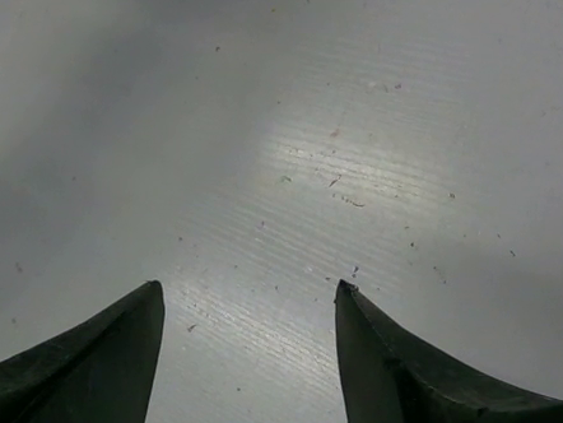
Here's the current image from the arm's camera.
Prompt: Identify the one closer to the camera: the surface at [181, 228] or the surface at [143, 409].
Response: The surface at [143, 409].

Prompt: Give me the range from the camera to the surface at [288, 282]. Use mm.
Response: Around 284 millimeters.

Prompt: What's the range from the camera to the surface at [23, 212], in mm?
Response: Around 381 millimeters.

